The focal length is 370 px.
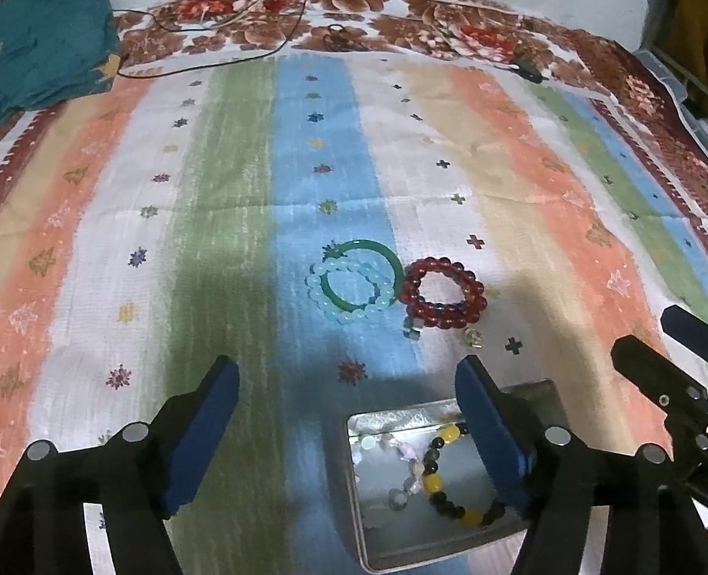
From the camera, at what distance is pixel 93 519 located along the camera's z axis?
17.0 cm

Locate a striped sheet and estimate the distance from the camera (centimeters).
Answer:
(233, 211), 34.8 centimeters

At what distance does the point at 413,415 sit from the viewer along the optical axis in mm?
215

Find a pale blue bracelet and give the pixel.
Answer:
(340, 294)

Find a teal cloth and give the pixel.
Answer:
(43, 56)

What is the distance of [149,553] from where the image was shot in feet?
0.142

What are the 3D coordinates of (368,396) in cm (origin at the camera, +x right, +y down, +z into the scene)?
(1.1, 8.1, 26.4)

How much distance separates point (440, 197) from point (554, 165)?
0.229 meters

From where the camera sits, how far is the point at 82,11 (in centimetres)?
47.3

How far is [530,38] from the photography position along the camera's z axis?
71.0 centimetres

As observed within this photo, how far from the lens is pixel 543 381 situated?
21.0 centimetres

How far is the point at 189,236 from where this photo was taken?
323 millimetres

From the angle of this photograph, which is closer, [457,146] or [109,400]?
[109,400]

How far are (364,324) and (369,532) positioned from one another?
0.162 m

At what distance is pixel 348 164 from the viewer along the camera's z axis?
0.402 metres

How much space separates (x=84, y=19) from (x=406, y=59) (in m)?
0.729

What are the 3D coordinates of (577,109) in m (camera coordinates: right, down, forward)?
(0.484, -0.373, 0.610)

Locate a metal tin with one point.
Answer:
[360,517]

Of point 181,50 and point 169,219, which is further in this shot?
point 181,50

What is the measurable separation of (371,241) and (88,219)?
1.006 feet

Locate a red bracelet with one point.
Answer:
(442,292)

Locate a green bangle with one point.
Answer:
(369, 273)

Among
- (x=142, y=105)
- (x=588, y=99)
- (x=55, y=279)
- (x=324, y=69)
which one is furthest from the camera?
(x=588, y=99)
